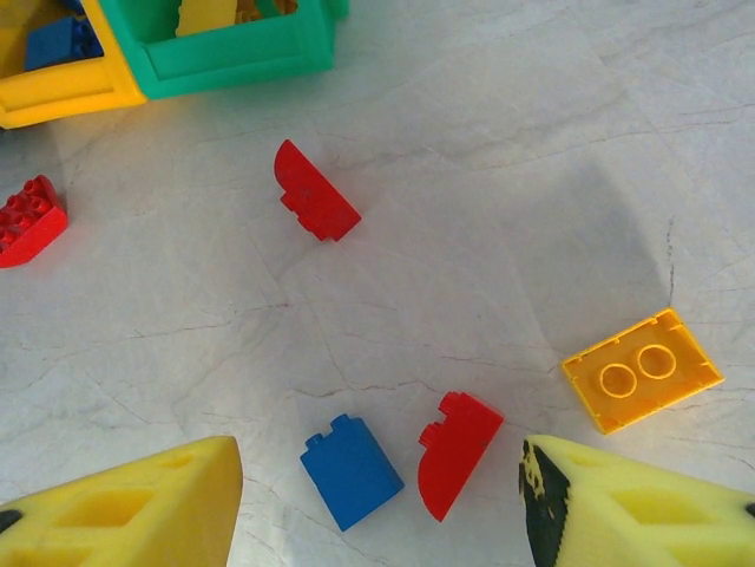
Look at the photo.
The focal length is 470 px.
Which side of the blue brick located at column 352, row 469, right or left in the camera view, faces away from the upturned yellow brick located at column 641, row 369?
Left
Suppose the picture is drawn on a screen starting at its top row. Which shows up first, the upturned yellow brick located at column 641, row 369 or the curved red brick located at column 458, row 455?
The upturned yellow brick
Looking from the bottom of the picture upward, is the curved red brick located at column 458, row 455 seen earlier than the upturned yellow brick located at column 641, row 369?
Yes
In this frame rotated by 180 degrees, is the upturned yellow brick located at column 641, row 369 to the right or left of the blue brick located at column 352, row 469?
Left
